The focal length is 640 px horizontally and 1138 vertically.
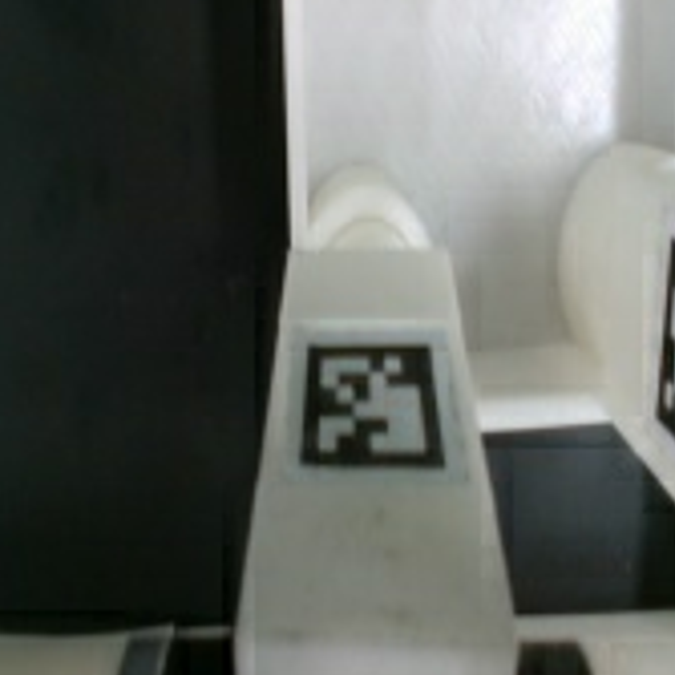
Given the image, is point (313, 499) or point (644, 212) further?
point (644, 212)

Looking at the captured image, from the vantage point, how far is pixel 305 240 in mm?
139

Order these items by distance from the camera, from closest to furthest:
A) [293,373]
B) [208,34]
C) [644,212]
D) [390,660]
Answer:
[390,660] → [293,373] → [644,212] → [208,34]

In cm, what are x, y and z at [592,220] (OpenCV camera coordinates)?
(6.2, -1.6, 15.7)

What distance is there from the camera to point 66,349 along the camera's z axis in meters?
0.167

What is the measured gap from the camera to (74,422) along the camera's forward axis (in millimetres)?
170

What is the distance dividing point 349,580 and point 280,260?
0.102 meters

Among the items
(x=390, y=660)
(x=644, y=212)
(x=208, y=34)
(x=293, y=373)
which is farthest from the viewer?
(x=208, y=34)

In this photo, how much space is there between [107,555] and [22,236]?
0.053 metres

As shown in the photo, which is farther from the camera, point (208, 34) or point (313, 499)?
point (208, 34)

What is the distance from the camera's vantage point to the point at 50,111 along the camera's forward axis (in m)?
0.159

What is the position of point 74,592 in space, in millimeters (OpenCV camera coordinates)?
(-73, 40, 176)

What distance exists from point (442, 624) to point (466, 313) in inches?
4.19

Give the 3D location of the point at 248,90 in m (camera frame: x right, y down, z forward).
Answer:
(-0.022, -0.035, 0.161)

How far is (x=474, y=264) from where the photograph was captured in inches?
6.58

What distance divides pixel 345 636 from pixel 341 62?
10.9cm

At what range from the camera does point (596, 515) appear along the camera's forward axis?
7.09 inches

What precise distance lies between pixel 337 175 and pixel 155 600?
0.084 metres

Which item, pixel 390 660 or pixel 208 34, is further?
pixel 208 34

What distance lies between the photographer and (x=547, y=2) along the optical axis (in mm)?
160

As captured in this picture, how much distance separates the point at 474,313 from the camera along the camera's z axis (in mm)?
169

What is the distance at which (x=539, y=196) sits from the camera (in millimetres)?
166

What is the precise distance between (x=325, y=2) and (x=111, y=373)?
0.078 meters
